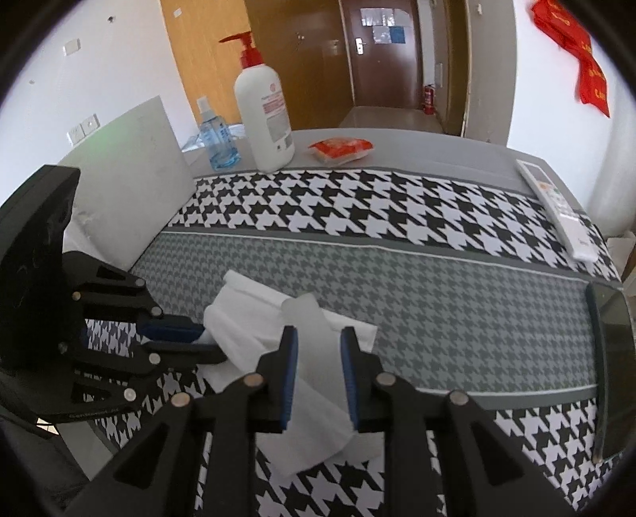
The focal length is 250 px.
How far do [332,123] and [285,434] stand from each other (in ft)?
8.751

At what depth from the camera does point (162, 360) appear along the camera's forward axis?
0.369 feet

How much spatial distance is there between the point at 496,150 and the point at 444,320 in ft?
1.169

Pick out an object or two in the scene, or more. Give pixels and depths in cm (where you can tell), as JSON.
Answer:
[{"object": "dark glossy rectangular slab", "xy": [614, 358]}, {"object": "tall white plastic pump bottle", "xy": [264, 115], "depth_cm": 24.3}, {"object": "bare grey table", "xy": [417, 147], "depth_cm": 30.2}, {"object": "slim white remote", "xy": [557, 211]}, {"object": "woven runner", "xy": [398, 278], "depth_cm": 16.9}]

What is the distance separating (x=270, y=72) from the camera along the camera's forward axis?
21.8cm

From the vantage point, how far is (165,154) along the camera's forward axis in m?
0.234

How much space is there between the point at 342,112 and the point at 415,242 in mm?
3014

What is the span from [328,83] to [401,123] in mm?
990

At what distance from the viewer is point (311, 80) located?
155.3 centimetres

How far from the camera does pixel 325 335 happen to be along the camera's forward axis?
14.4 centimetres

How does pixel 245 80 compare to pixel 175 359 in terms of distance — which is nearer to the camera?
pixel 175 359

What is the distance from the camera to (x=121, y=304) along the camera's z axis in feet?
0.381

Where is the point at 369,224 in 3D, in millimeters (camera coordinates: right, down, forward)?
(45, -40, 209)

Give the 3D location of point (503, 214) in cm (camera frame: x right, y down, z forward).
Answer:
(19.2, -5.8, 19.5)

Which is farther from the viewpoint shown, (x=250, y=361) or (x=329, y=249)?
(x=329, y=249)

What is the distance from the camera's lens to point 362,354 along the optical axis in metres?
0.098

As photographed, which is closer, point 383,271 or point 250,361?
point 250,361

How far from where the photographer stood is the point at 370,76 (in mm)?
2577
